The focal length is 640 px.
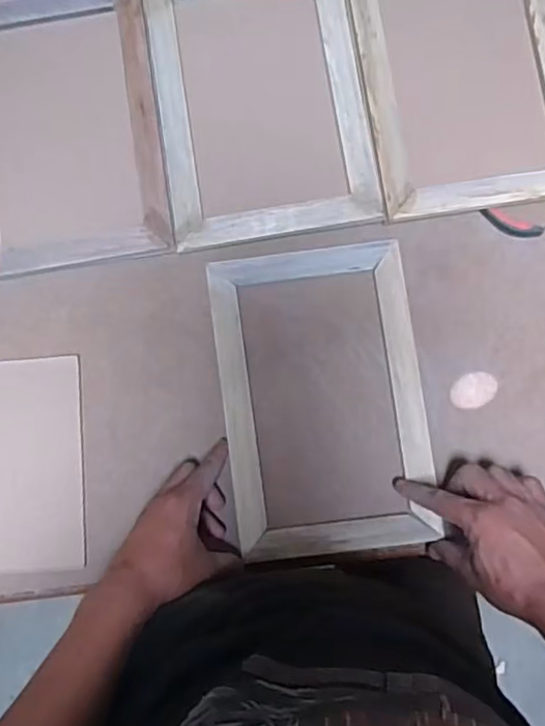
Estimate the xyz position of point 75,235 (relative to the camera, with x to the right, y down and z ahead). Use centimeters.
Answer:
(-20.1, -12.9, 64.6)

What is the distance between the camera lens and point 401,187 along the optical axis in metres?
0.65

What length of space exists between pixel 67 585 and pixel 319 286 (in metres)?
0.39

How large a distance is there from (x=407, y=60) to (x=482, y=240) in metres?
0.21

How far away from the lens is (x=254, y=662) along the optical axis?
382 millimetres

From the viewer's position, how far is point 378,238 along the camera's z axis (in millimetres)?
658

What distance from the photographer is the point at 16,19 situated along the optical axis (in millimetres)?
698

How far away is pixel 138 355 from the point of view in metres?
0.64

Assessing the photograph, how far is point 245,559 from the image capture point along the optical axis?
1.970 feet

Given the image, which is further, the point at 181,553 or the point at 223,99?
the point at 223,99

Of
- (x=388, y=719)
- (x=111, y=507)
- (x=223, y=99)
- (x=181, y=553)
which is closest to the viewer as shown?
(x=388, y=719)

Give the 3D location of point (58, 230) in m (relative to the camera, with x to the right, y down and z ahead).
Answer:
(-0.218, -0.134, 0.645)

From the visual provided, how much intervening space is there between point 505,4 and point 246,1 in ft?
0.88

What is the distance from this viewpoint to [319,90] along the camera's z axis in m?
0.68

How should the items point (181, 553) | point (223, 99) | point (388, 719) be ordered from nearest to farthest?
point (388, 719) < point (181, 553) < point (223, 99)

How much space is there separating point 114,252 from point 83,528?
27.6cm

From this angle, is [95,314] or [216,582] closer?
[216,582]

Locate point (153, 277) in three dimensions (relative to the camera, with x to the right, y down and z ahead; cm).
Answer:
(-12.0, -8.6, 64.4)

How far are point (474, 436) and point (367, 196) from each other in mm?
259

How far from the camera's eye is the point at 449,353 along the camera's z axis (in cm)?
65.0

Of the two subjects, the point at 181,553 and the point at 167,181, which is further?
the point at 167,181

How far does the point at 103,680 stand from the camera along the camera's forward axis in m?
0.43

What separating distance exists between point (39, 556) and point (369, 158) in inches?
20.13
